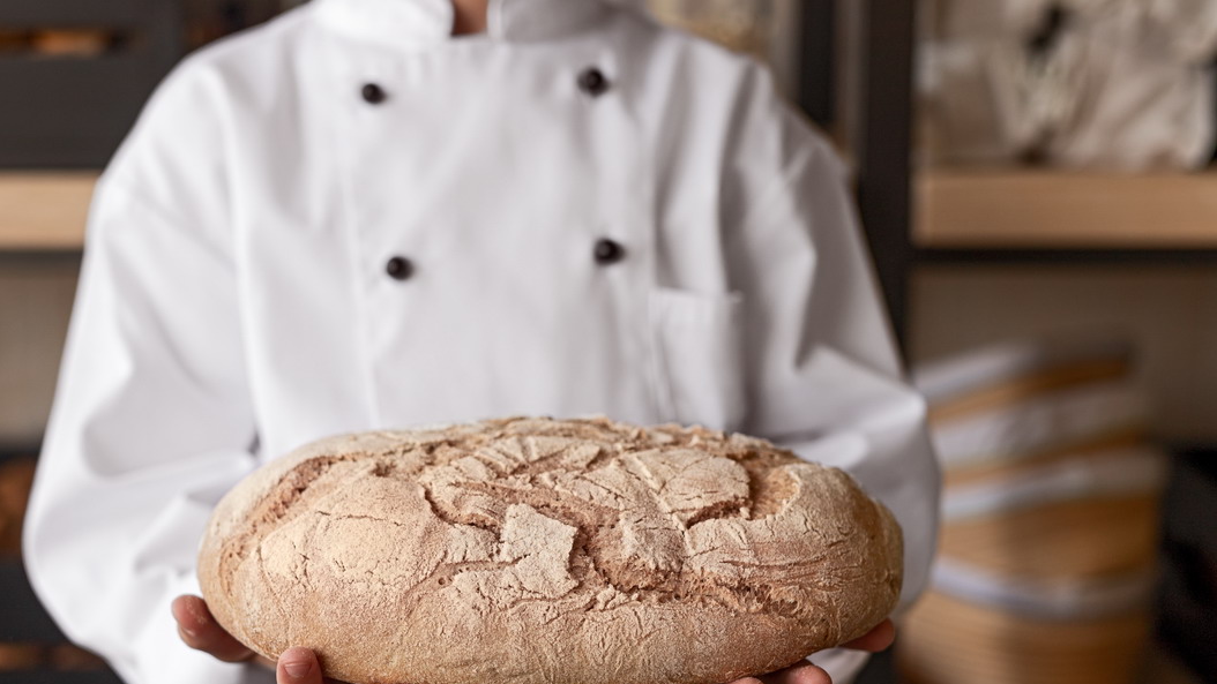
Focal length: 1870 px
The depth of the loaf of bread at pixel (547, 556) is 84.5 cm.
